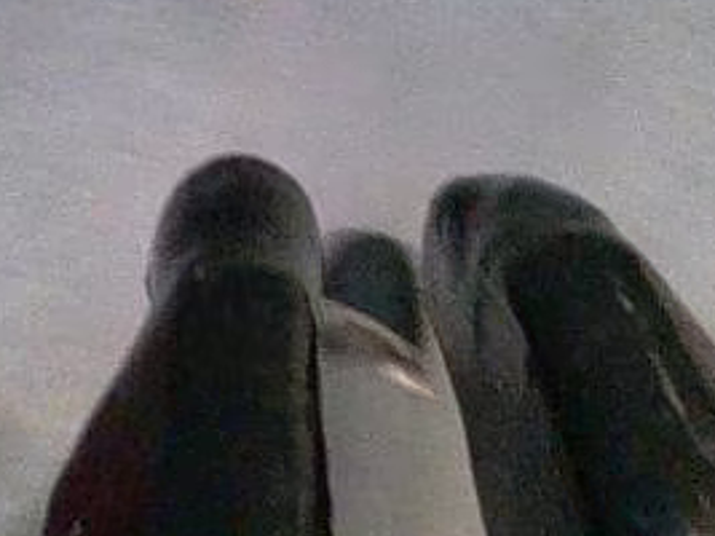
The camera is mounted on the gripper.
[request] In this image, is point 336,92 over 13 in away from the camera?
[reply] Yes.
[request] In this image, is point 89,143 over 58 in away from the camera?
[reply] No.
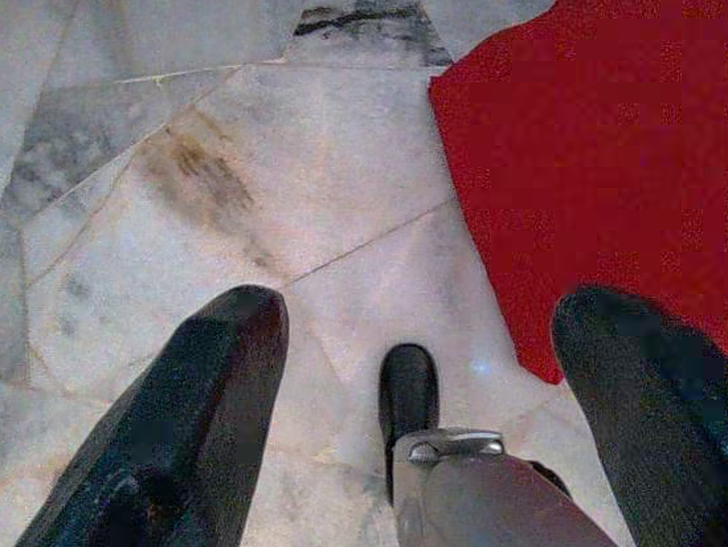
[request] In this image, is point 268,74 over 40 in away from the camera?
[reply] No.
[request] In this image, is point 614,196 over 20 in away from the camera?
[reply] No.
